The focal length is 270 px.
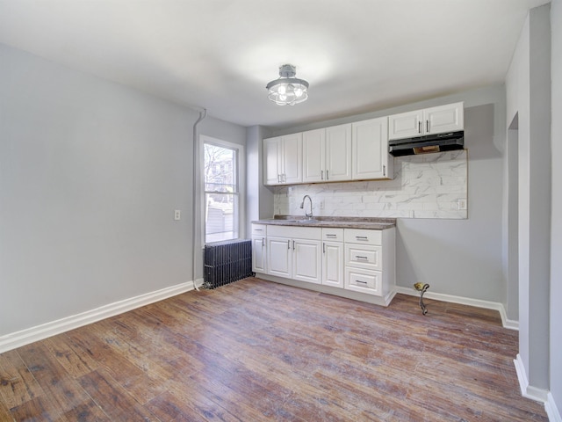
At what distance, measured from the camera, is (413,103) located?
338 cm

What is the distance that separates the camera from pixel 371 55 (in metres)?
2.30

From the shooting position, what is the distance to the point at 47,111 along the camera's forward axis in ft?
7.82

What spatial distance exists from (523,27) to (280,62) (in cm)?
177

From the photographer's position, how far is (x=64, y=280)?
2494 millimetres

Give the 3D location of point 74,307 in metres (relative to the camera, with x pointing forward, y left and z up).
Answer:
(2.55, 1.94, -0.90)

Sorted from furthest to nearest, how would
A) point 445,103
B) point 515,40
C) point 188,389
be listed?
point 445,103 → point 515,40 → point 188,389

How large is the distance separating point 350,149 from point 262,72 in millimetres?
1533

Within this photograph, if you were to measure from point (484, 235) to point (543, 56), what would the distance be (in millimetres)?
1912

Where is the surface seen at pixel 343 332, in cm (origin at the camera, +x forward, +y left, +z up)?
(246, -57, -110)

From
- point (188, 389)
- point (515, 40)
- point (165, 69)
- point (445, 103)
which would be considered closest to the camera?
point (188, 389)

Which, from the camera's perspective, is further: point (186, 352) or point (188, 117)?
point (188, 117)

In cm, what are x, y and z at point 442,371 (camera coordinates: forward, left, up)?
(190, -112, -112)

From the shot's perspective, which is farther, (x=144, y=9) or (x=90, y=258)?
(x=90, y=258)

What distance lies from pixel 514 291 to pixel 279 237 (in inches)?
102

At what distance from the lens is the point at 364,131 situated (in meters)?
3.41

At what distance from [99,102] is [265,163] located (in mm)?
2301

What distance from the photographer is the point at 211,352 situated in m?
2.13

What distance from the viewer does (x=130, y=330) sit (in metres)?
2.50

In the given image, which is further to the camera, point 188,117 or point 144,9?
point 188,117

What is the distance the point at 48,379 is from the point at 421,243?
368 centimetres

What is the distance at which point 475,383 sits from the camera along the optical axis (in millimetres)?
1767

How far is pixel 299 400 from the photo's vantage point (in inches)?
63.9
